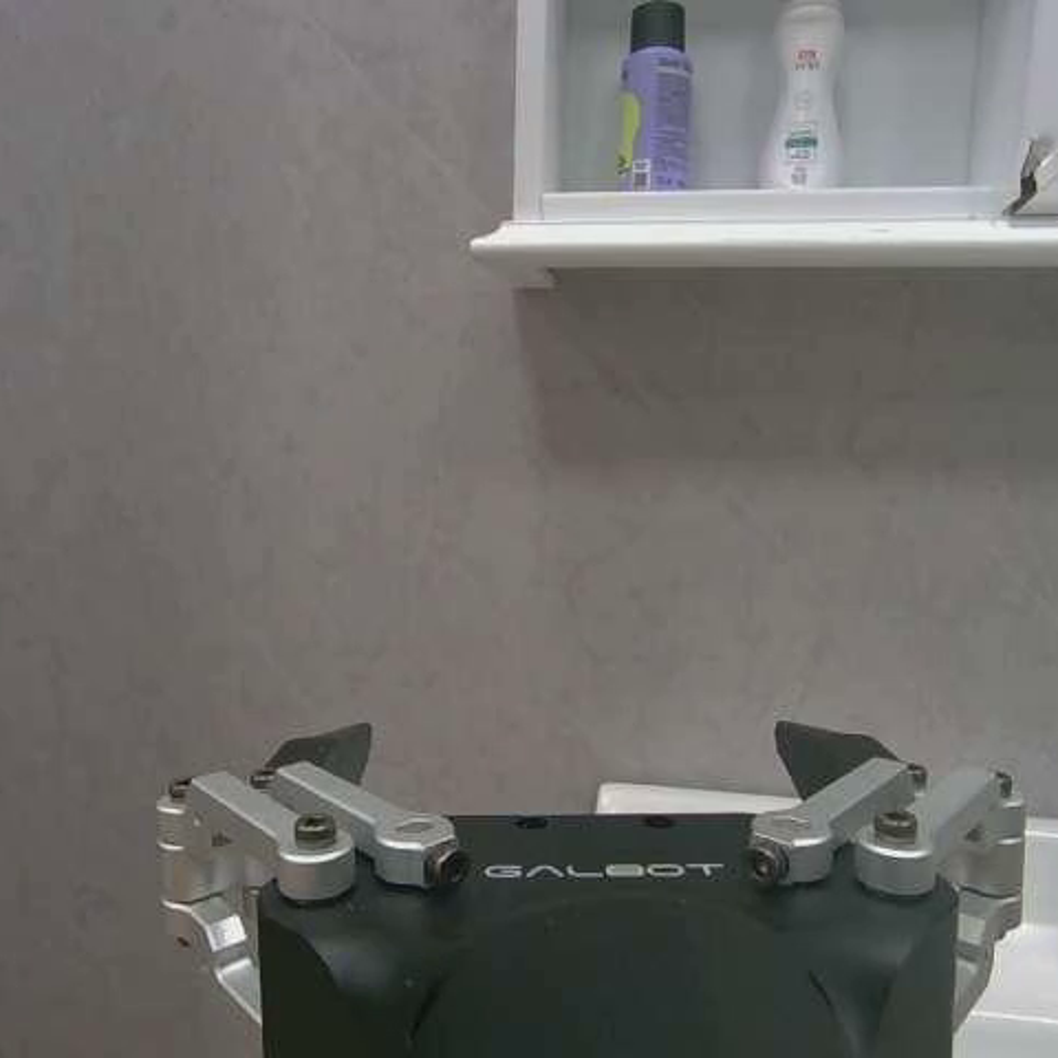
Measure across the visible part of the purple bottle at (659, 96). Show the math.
True size ≈ 4.2 cm
Edge pixels: (622, 95), (690, 97)
Apparent size = sqrt((690 - 622)^2 + (97 - 95)^2) = 68 px
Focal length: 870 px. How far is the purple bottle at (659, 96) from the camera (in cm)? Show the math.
Distance from the camera = focal length * true size / apparent size = 870 * 4.2 / 68 = 53.7 cm
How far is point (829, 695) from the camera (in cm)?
62.9
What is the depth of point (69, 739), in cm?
75.1
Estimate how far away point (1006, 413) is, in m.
0.581
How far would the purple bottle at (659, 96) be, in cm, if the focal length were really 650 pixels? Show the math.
Distance from the camera = focal length * true size / apparent size = 650 * 4.2 / 68 = 40.1 cm
